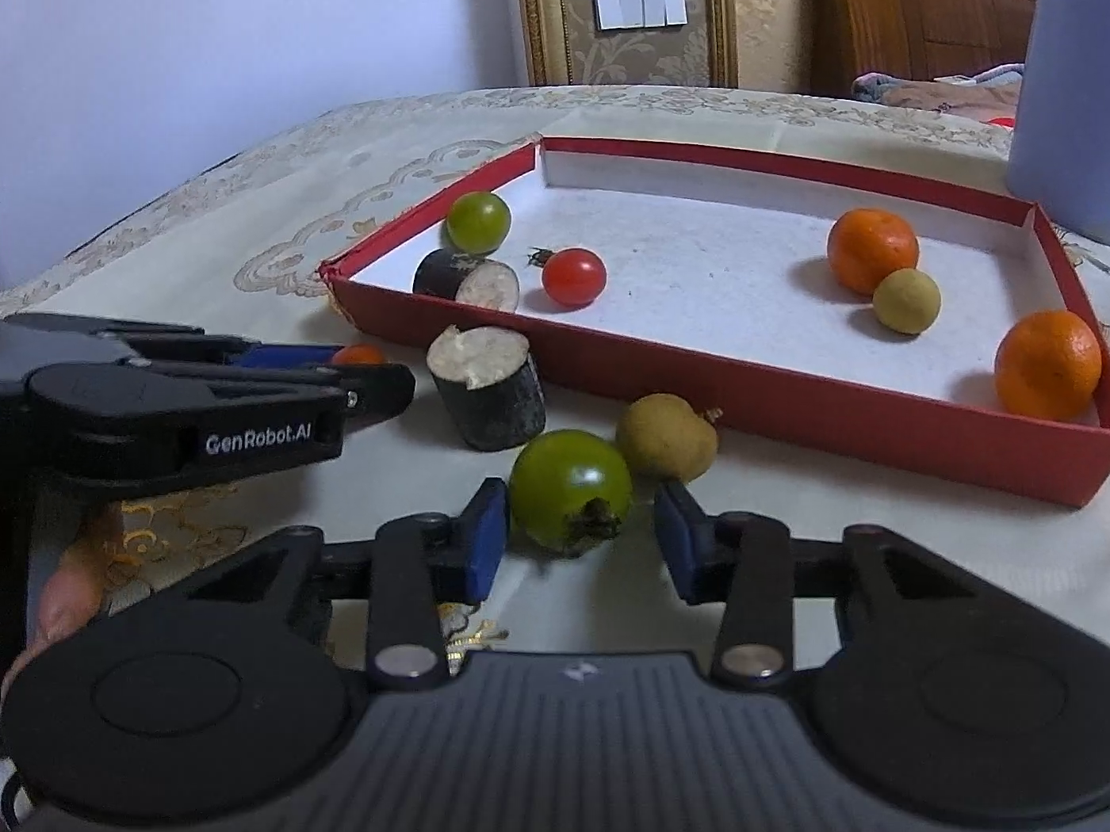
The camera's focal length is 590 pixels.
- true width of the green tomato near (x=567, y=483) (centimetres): 3.1
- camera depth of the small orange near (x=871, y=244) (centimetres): 23.0
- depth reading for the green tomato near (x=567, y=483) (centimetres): 13.6
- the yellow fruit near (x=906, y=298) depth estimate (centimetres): 21.1
